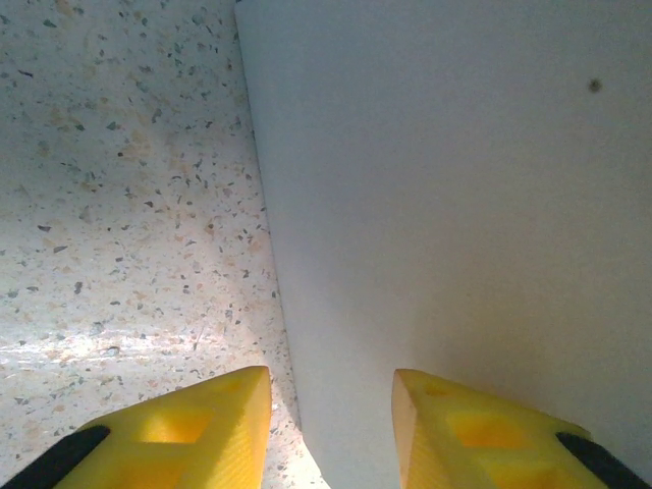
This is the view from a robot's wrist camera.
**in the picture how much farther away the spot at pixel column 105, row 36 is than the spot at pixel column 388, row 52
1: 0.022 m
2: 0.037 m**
2: 0.037 m

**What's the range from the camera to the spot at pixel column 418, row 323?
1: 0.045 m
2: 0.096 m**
2: 0.096 m

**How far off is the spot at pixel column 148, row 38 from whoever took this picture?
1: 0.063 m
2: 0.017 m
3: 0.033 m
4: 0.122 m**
4: 0.122 m

